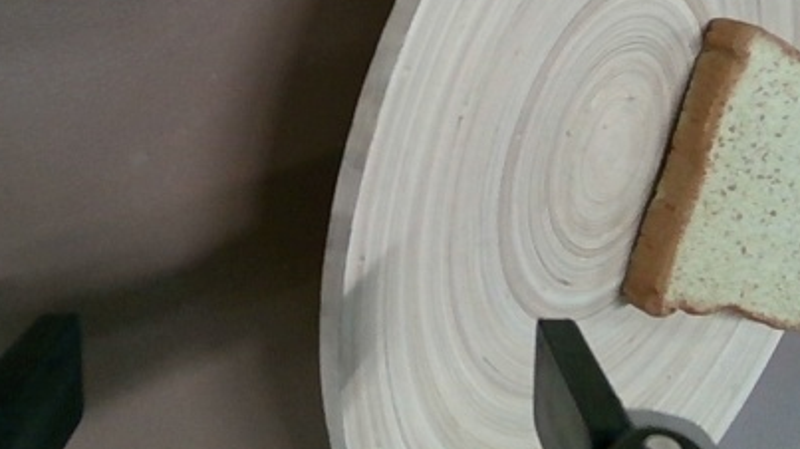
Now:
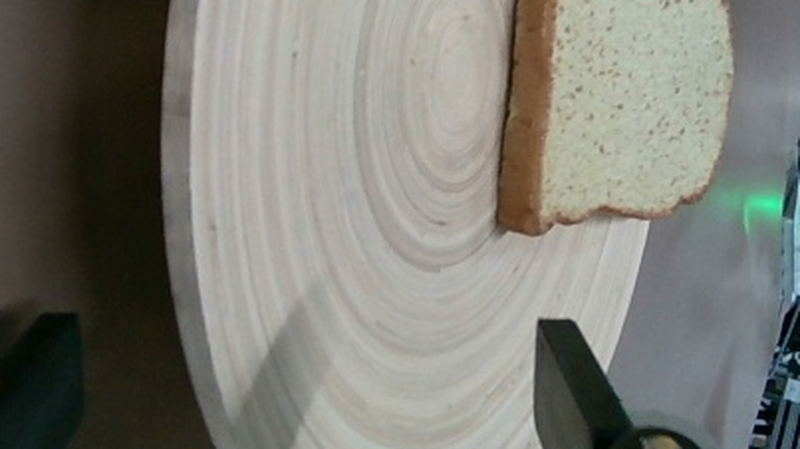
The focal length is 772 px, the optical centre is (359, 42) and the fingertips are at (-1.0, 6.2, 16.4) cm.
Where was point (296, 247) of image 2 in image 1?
[427, 279]
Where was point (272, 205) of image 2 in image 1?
[414, 242]
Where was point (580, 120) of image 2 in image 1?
[727, 217]
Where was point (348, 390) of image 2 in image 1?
[445, 409]
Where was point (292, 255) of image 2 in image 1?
[422, 285]
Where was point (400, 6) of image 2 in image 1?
[567, 82]
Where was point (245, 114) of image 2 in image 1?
[407, 167]
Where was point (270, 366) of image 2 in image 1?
[384, 375]
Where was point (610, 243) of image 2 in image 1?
[735, 341]
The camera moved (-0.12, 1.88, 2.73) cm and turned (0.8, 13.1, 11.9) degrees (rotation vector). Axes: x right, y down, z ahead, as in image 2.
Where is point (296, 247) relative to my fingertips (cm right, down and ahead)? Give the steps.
Match in image 1: (427, 279)
Lens distortion: small
Without the rotation = (427, 279) rotated by (-0.8, -13.1, -11.9) degrees = (300, 290)
Parallax in y = 290 - 247 = 43 px
Pixels from centre = 290 - 42 = 248 px
Depth = (focal length · move down - pixels from centre · move ahead) / parallax = (772 · 1.88 - 248 · 2.73) / 43 = (1451.36 - 677.04) / 43 = 774.32 / 43 = 18.0 cm
Right of the camera = (x - centre x) · depth / focal length = (296 - 359) · 18.0 / 772 = -1.5 cm
Down from the camera = (y - centre y) · depth / focal length = (247 - 42) · 18.0 / 772 = 4.8 cm
Offset = (right, down, depth) - fingertips = (-1.5, 4.8, 18.0) - (-1.0, 6.2, 16.4) = (-0.5, -1.4, 1.6) cm
Is that point where the fingertips would close? no
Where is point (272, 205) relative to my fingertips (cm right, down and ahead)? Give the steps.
Match in image 1: (414, 242)
Lens distortion: small
Without the rotation = (414, 242) rotated by (-0.8, -13.1, -11.9) degrees = (279, 257)
Parallax in y = 257 - 205 = 52 px
Pixels from centre = 257 - 42 = 215 px
Depth = (focal length · move down - pixels from centre · move ahead) / parallax = (772 · 1.88 - 215 · 2.73) / 52 = (1451.36 - 586.95) / 52 = 864.41 / 52 = 16.6 cm
Right of the camera = (x - centre x) · depth / focal length = (272 - 359) · 16.6 / 772 = -1.9 cm
Down from the camera = (y - centre y) · depth / focal length = (205 - 42) · 16.6 / 772 = 3.5 cm
Offset = (right, down, depth) - fingertips = (-1.9, 3.5, 16.6) - (-1.0, 6.2, 16.4) = (-0.9, -2.7, 0.2) cm
Is that point where the fingertips would close? no
